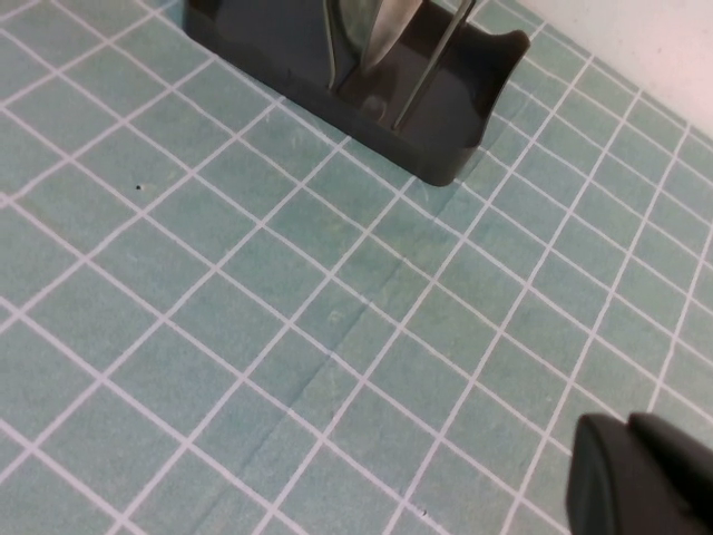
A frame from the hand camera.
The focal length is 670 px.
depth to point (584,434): 11.1 cm
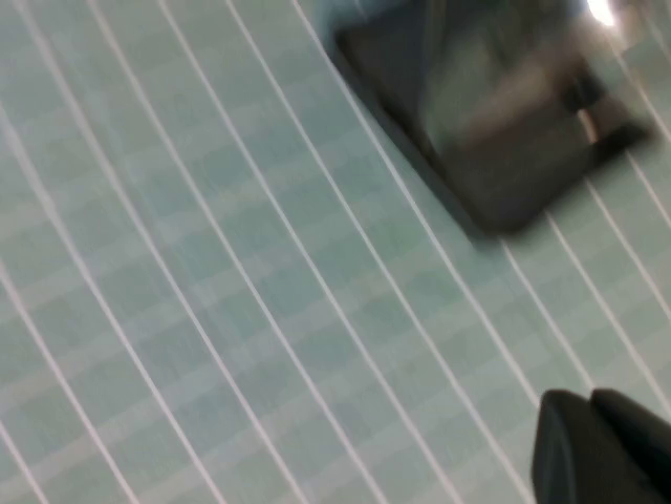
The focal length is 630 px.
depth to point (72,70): 39.3 cm
